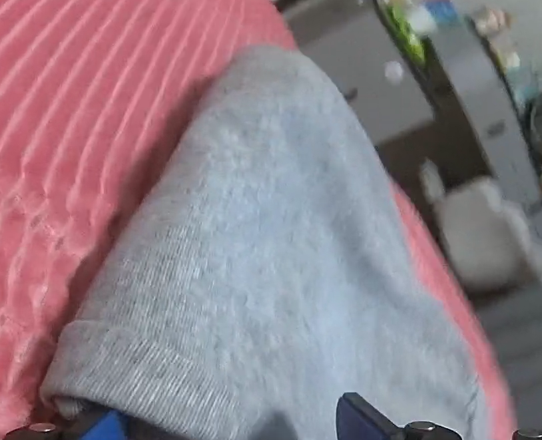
1. What depth would a depth sensor at the camera report for point [365, 74] in metres? Roughly is fine. Just the number.
1.38
2. Guess how far point [80, 20] is from the lens. (in metres) Roughly is fine. Just the number.
0.22
3. If I drew a straight line from point [153, 108] to point [507, 54], how long would it be in metres? Roughly is fine. Just the number.
1.71
4. is point [381, 123] nearer to camera compared to point [102, 46]
True or false?
false
5. between point [153, 108] and point [30, 84] which is further from camera
point [153, 108]
6. How far from the camera would you say point [507, 54] is in metres? Roughly is fine. Just the number.
1.58
